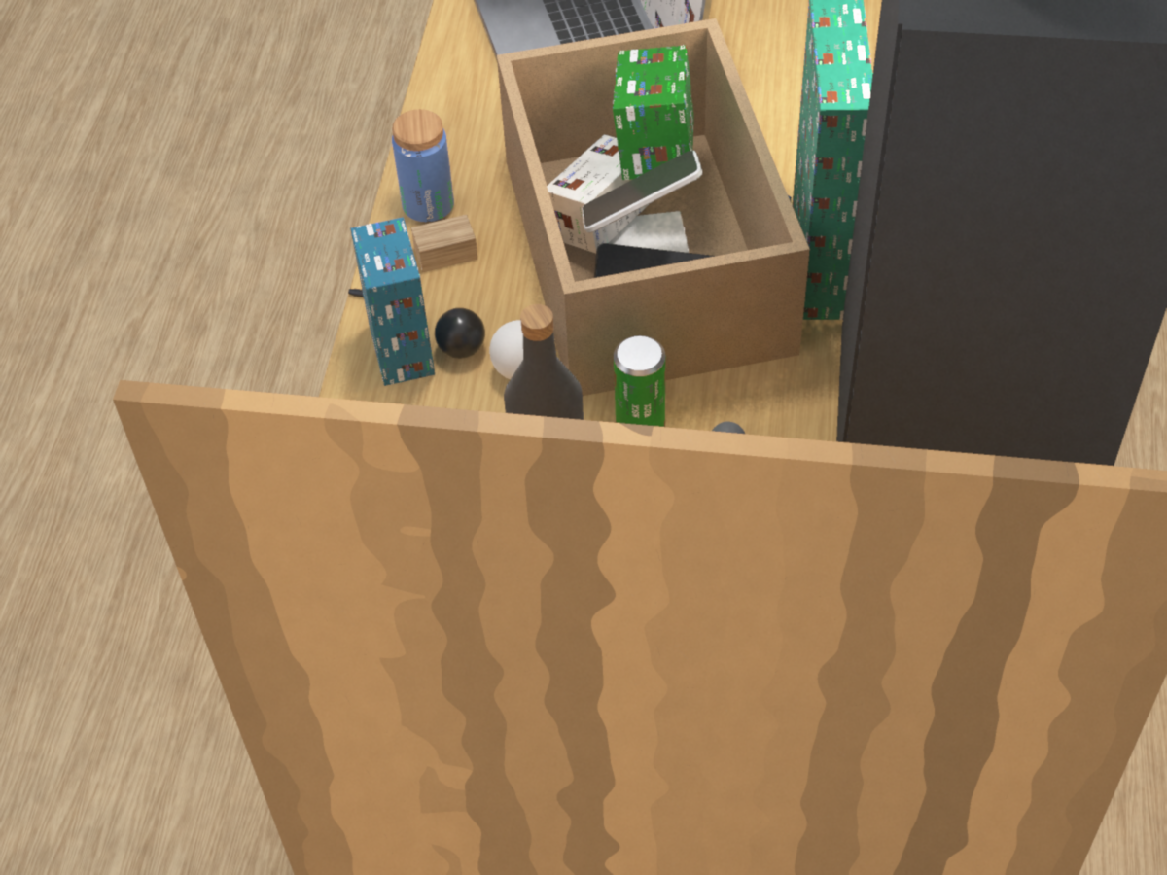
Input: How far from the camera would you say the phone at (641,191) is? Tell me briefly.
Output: I'd estimate 1.96 metres.
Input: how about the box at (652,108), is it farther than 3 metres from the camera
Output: no
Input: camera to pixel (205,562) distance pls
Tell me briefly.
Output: Looks like 1.59 metres.
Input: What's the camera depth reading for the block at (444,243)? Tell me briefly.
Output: It's about 2.08 metres away.
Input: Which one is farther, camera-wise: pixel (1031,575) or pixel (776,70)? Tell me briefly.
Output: It would be pixel (776,70).
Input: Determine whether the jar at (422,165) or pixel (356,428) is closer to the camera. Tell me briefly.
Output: Should be pixel (356,428).
